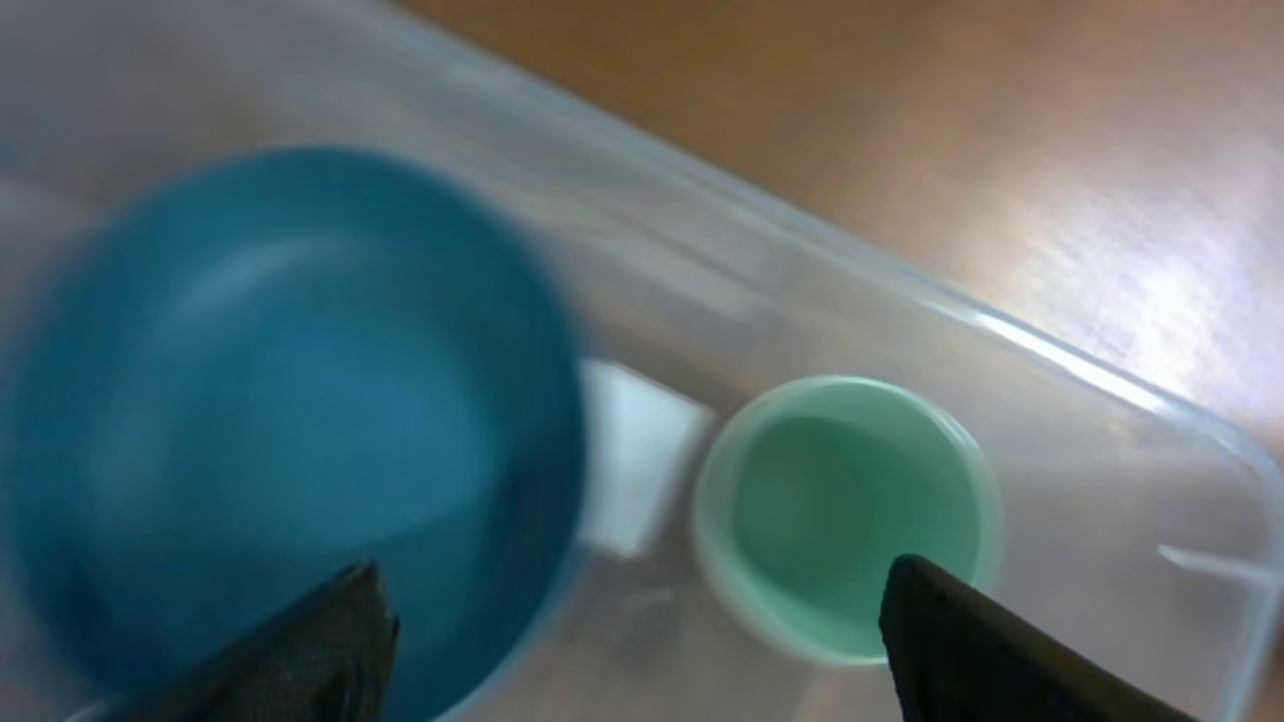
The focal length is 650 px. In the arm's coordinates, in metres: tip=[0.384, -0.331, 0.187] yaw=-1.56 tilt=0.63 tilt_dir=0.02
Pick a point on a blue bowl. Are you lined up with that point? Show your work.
Blue bowl: at (295, 410)
Going straight down, the gripper lands at: (641, 514)
Gap right in the image ~ -0.140 m
Gap up in the image ~ 0.041 m
Image right, in the arm's axes = (cos(yaw), sin(yaw)) = (cos(-1.56), sin(-1.56)) = (0.011, -1.000)
Image up, in the arm's axes = (-sin(yaw), cos(yaw)) = (1.000, 0.011)
Move = gap right * image right + gap up * image up = -0.140 * (0.011, -1.000) + 0.041 * (1.000, 0.011) = (0.039, 0.140) m
New position = tip + move = (0.384, -0.331) + (0.039, 0.140) = (0.423, -0.191) m
Distance to move = sqrt(0.039**2 + 0.140**2) = 0.145 m
Lined up (within 0.02 m)? 0.145 >= 0.02, so no
